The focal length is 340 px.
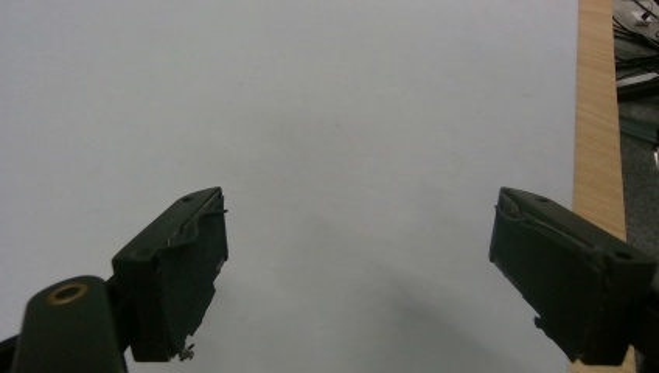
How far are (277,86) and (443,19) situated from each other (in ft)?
0.425

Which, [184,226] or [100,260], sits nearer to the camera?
[184,226]

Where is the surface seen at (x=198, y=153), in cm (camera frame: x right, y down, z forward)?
(-5.9, -1.5, 15.1)

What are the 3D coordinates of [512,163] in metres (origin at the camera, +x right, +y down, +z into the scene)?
(0.091, -0.011, 0.167)

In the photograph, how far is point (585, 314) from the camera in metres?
0.066

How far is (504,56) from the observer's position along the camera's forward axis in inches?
8.36

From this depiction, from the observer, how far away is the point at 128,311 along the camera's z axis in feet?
0.206

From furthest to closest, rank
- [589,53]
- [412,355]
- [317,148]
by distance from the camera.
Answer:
[589,53], [317,148], [412,355]

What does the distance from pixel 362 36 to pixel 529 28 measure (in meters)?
0.122

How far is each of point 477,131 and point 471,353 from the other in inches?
4.26

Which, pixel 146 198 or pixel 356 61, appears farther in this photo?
pixel 356 61

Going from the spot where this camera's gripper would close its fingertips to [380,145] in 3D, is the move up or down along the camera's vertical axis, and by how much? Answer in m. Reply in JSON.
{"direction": "up", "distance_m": 0.026}

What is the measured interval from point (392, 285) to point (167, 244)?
8.9cm

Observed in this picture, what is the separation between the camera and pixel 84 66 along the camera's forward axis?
0.172 meters

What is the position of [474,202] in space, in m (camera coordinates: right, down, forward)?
(0.066, 0.008, 0.153)

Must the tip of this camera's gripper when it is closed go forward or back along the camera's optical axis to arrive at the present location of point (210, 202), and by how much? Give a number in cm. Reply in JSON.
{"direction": "back", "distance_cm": 2.8}

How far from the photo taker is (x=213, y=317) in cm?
11.7

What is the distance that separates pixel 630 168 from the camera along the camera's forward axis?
1096mm

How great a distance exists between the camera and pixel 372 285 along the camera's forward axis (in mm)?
129

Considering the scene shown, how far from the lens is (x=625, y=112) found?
1236 mm

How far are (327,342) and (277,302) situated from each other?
0.074 feet

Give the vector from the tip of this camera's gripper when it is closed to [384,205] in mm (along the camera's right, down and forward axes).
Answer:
(15, 2, 35)

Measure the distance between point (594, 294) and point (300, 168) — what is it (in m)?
0.113

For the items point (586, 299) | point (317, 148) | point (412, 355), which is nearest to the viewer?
point (586, 299)

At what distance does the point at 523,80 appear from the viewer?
0.202m

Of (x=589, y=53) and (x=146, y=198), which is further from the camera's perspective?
(x=589, y=53)

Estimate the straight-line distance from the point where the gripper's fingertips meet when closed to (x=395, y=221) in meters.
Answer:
0.038
